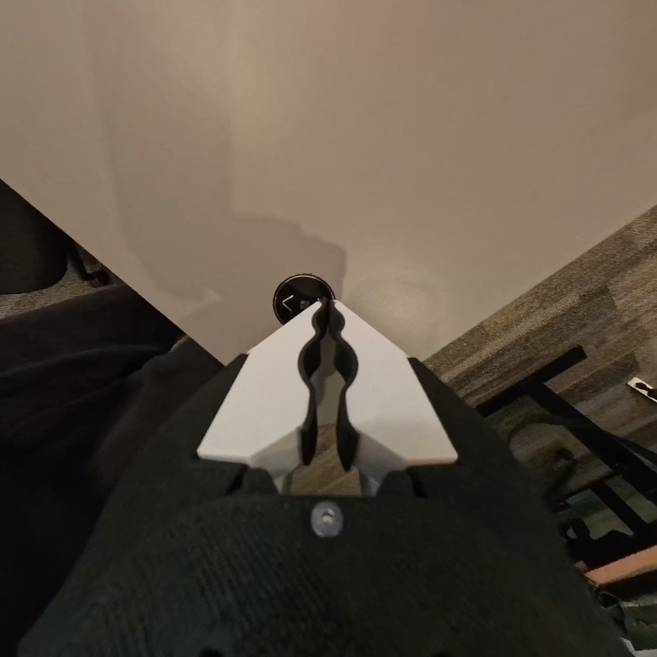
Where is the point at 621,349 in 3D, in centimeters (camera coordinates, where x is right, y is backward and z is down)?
(142.8, -134.3, 10.3)

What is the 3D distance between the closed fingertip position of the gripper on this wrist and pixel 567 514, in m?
2.563

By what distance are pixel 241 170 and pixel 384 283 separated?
9.1cm

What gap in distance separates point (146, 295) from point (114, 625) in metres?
0.141

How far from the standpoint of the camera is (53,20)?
0.339 feet

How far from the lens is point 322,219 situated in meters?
0.140

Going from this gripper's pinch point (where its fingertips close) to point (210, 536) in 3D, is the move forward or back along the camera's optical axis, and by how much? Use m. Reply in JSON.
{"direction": "back", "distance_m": 0.105}

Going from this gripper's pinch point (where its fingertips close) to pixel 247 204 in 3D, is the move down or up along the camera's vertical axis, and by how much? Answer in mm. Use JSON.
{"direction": "up", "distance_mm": 46}

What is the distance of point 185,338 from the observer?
1.528 feet

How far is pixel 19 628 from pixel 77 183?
0.269 m

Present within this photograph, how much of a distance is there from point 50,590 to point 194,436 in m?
0.257

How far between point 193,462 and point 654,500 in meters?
1.393

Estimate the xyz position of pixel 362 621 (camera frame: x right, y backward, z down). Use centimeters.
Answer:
(0.5, -3.9, 4.2)

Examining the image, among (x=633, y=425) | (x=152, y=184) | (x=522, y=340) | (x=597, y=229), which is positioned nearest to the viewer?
(x=152, y=184)

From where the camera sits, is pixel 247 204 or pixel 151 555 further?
pixel 247 204

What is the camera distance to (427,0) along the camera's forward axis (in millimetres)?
111

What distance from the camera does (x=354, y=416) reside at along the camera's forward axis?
0.074 m

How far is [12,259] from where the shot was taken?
23.34 inches

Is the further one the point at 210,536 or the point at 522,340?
the point at 522,340

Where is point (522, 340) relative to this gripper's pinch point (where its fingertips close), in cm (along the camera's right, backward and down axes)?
(91.5, -114.6, 7.3)

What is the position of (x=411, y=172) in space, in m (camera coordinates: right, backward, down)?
(0.041, -0.136, -0.077)

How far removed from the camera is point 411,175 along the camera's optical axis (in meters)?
0.136

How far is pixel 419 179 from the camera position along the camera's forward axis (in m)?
0.137

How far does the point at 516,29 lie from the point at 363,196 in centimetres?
9.0

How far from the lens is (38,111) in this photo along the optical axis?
0.372 ft

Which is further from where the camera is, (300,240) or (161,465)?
(300,240)

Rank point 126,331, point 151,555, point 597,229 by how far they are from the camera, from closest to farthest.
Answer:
point 151,555 < point 597,229 < point 126,331
